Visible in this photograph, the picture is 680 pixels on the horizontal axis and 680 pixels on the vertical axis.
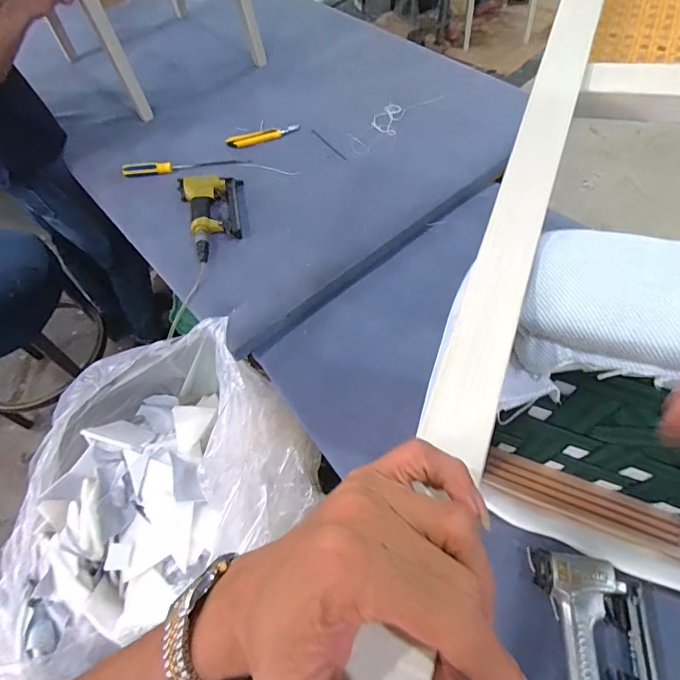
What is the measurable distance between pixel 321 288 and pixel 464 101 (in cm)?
64.9

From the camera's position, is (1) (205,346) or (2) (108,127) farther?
(2) (108,127)

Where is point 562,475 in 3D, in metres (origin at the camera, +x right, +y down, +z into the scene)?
(0.318, 0.193, 0.629)

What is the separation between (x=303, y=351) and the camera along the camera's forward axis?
814 mm

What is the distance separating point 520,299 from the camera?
0.273m

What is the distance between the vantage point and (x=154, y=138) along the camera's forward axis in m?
1.114

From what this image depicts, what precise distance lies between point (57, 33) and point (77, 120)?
1.131 ft

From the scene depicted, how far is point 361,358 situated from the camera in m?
0.793

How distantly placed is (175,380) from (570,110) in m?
0.982

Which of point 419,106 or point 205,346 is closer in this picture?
point 205,346

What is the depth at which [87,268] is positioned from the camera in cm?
147.1

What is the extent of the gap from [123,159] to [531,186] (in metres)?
1.061

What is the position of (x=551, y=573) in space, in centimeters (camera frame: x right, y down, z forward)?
(27.2, 30.0, 56.9)

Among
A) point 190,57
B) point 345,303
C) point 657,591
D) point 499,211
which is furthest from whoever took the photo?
point 190,57

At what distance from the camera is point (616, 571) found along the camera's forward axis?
578mm

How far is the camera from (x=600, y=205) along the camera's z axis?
7.013 feet

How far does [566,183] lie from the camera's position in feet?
6.888

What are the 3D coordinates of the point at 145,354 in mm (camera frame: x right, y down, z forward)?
(-397, 29, 885)

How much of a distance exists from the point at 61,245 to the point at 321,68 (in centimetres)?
98.4

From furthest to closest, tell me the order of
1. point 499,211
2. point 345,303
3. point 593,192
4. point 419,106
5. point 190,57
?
point 593,192 > point 190,57 > point 419,106 > point 345,303 > point 499,211

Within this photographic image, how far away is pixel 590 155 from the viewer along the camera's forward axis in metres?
2.081

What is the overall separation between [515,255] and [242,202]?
0.786 m
